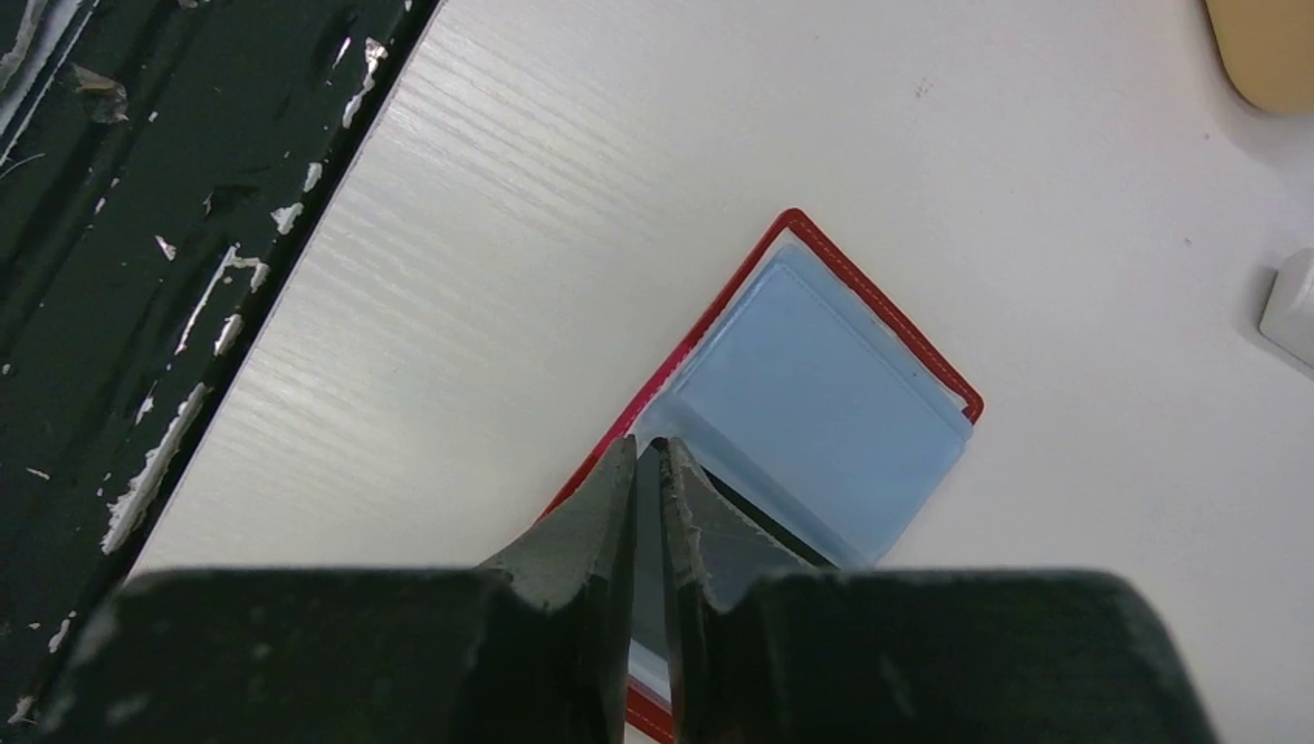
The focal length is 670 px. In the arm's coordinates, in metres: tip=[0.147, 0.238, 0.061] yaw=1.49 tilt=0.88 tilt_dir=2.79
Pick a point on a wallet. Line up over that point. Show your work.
Wallet: at (814, 402)
Spot straight below the gripper: (591, 421)
Gap right in the picture ≈ 0.069 m
Gap up in the picture ≈ 0.006 m
Picture right, in the arm's axes = (cos(yaw), sin(yaw)) = (cos(1.49), sin(1.49)) = (0.081, 0.997)
Picture up, in the arm's axes = (-sin(yaw), cos(yaw)) = (-0.997, 0.081)
Move = gap right · picture right + gap up · picture up = 0.069 · (0.081, 0.997) + 0.006 · (-0.997, 0.081) = (0.000, 0.069) m
Target = tip + move = (0.147, 0.238) + (0.000, 0.069) = (0.147, 0.307) m
Length of the move = √(0.000² + 0.069²) = 0.069 m
Lined up to begin with (within 0.02 m)? 0.069 ≥ 0.02, so no
